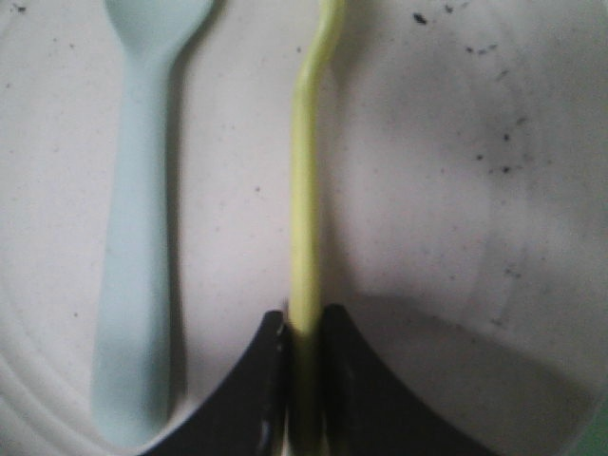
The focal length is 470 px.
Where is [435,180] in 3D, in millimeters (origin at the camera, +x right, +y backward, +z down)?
(34, -117, -9)

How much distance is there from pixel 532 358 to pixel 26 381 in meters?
0.131

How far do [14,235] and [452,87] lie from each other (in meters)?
0.125

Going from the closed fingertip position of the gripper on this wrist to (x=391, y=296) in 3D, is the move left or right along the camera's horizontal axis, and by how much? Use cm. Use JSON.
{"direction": "right", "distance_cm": 2.0}

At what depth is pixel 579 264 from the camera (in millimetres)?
106

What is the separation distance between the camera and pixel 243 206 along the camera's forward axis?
0.409 ft

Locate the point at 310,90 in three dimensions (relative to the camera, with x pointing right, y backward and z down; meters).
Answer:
(0.002, -0.114, -0.031)

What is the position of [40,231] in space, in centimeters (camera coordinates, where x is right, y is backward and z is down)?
(-7.3, -13.1, 0.4)

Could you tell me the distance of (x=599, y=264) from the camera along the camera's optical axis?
0.338 feet

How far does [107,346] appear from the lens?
0.121m

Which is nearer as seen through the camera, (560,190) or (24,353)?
(560,190)

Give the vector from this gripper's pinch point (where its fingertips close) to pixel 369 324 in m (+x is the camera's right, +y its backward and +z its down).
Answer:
(0.014, -0.003, -0.005)

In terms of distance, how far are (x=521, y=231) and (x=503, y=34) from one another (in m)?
0.048

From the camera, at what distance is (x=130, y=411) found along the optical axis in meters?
0.119

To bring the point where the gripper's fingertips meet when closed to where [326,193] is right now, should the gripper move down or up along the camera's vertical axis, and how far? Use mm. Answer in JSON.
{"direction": "up", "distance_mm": 38}

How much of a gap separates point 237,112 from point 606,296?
0.319 feet

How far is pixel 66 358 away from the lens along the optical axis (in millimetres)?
130

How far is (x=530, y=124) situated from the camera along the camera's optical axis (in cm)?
11.4

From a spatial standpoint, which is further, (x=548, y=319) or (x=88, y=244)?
(x=88, y=244)

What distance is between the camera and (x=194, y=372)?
12.5cm

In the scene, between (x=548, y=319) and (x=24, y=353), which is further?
(x=24, y=353)

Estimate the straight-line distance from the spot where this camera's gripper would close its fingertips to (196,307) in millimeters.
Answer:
33

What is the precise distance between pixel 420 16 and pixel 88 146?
9.5 centimetres

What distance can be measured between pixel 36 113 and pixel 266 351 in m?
0.095

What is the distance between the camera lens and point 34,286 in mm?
131
